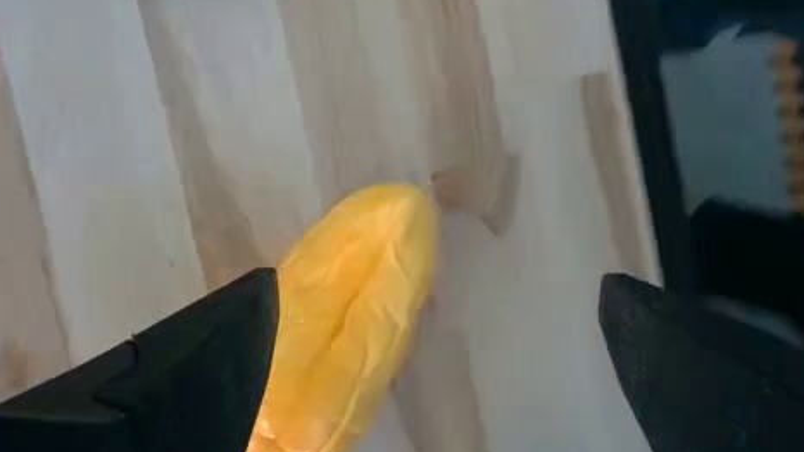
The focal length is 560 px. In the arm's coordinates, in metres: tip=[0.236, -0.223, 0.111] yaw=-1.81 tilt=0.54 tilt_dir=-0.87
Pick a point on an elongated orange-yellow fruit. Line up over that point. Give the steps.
Elongated orange-yellow fruit: at (339, 333)
Where the gripper would land: (365, 277)
Error right in the picture ~ -0.008 m
Error up in the picture ~ -0.015 m
Picture right, in the arm's axes = (cos(yaw), sin(yaw)) = (cos(-1.81), sin(-1.81)) = (-0.237, -0.972)
Picture up, in the arm's axes = (-sin(yaw), cos(yaw)) = (0.972, -0.237)
Move = error right * picture right + error up * picture up = -0.008 * (-0.237, -0.972) + (-0.015) * (0.972, -0.237) = (-0.013, 0.011) m
Target = tip + move = (0.236, -0.223) + (-0.013, 0.011) = (0.223, -0.212) m
Distance to move = sqrt((-0.013)**2 + 0.011**2) = 0.017 m
Lined up already (within 0.02 m)? 0.017 < 0.02, so yes
